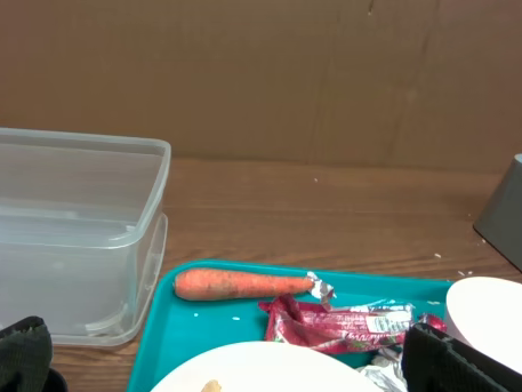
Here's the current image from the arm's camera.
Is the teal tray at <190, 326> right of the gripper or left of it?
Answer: left
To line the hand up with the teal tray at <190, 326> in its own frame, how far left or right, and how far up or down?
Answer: left 3.1 centimetres, then down 15.2 centimetres
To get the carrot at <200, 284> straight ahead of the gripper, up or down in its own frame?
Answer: down
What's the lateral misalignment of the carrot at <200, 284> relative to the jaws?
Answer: left 2.4 centimetres
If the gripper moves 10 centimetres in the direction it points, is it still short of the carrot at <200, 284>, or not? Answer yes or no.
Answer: yes
